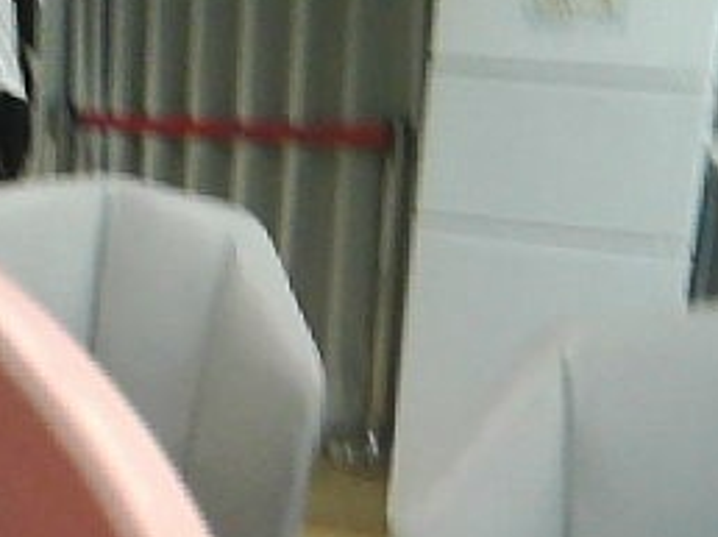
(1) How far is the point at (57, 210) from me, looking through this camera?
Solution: 150.0 cm
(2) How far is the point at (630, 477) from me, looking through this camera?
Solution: 99.6 cm
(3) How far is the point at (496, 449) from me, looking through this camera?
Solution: 97.8 cm
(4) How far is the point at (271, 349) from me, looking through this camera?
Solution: 139.5 cm
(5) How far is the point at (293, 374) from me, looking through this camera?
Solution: 137.9 cm
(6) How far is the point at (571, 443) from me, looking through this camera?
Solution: 99.7 cm
